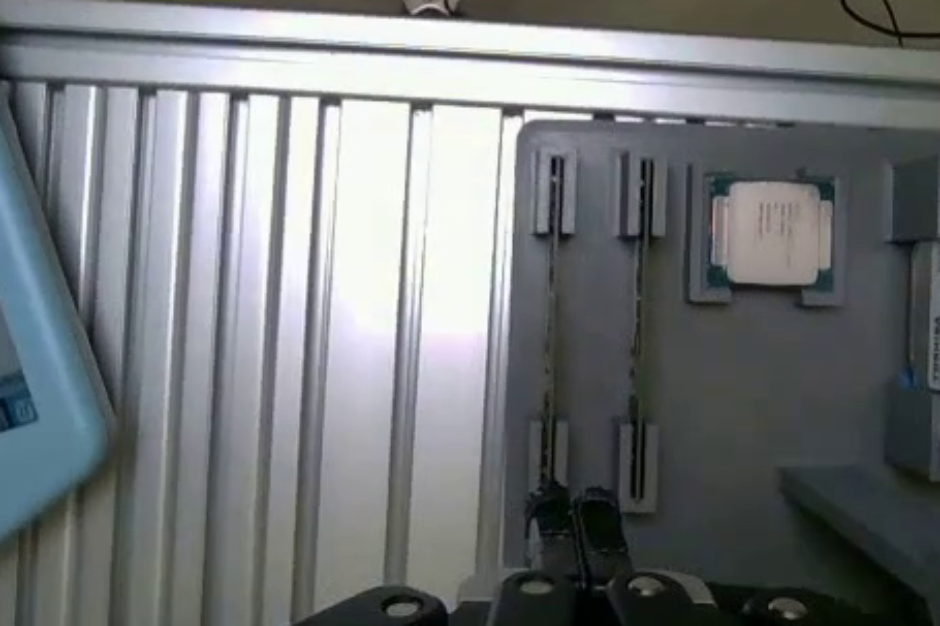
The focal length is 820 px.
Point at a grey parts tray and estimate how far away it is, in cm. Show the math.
Position in the image: (767, 379)
Opposite edges: (508, 344), (902, 368)
Size in the image = sqrt((902 - 508)^2 + (368 - 344)^2) = 395 px
True size: about 16.7 cm
Distance from the camera = focal length * true size / size in the image = 820 * 16.7 / 395 = 34.7 cm
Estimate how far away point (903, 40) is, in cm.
119.9
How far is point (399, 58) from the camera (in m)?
0.352
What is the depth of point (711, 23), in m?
1.191
